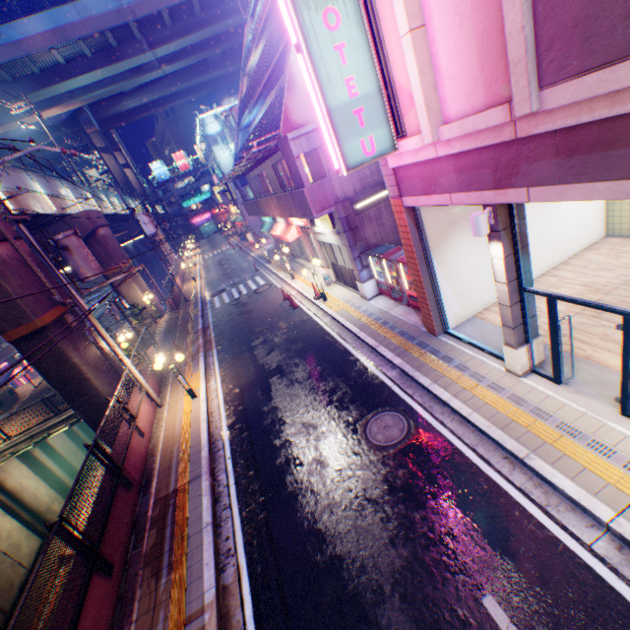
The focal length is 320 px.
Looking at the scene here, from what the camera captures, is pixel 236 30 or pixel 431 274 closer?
pixel 431 274

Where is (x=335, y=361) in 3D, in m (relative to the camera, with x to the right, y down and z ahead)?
(0.73, 1.70, 11.44)

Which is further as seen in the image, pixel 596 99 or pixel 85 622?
pixel 85 622

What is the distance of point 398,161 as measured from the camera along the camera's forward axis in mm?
7477

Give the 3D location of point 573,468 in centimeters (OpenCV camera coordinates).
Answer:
(451, 267, 549)

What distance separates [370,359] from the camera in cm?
1071

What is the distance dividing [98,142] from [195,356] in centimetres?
4825

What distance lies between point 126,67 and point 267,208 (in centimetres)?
3295

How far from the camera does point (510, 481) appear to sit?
588 centimetres

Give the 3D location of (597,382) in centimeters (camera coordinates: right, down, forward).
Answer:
(599, 143, 669)

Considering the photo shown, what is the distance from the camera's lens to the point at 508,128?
479 cm

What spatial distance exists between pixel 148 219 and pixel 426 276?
22493 mm

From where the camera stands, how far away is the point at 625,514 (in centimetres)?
472

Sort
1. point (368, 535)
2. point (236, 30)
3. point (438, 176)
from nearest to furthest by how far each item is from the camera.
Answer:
point (368, 535)
point (438, 176)
point (236, 30)

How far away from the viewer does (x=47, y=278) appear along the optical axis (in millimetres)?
13125

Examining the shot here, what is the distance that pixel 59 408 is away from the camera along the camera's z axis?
16094 millimetres

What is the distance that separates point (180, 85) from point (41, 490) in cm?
5766

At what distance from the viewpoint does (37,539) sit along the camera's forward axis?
17094mm

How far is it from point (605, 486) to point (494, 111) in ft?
20.3

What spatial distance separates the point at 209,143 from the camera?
36000mm

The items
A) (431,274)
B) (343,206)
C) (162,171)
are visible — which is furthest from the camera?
(162,171)

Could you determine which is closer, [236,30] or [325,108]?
[325,108]

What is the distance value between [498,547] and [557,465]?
1.81 meters
